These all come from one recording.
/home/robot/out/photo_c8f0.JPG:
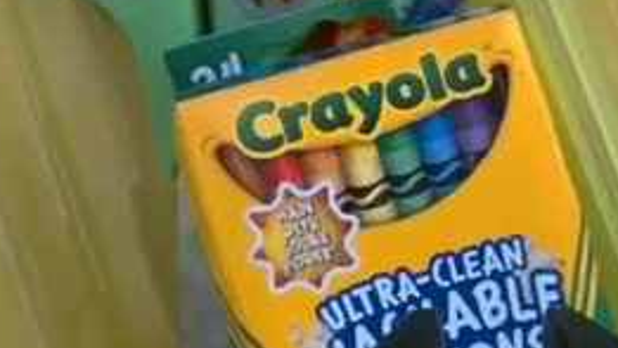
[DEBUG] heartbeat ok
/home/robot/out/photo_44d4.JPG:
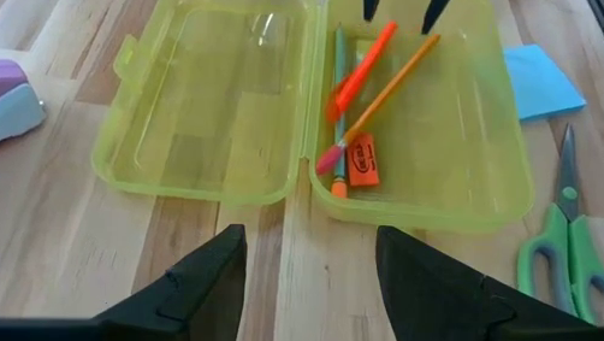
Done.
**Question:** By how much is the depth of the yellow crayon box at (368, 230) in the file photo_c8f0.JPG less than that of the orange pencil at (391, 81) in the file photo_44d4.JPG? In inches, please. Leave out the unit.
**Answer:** 6.7

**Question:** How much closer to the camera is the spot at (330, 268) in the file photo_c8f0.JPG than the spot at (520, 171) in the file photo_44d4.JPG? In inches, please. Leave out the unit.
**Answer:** 4.4

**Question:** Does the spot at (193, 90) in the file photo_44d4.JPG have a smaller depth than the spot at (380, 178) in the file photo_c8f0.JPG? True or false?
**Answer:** false

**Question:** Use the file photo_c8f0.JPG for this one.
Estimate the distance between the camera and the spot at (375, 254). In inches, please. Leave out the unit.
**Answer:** 6.0

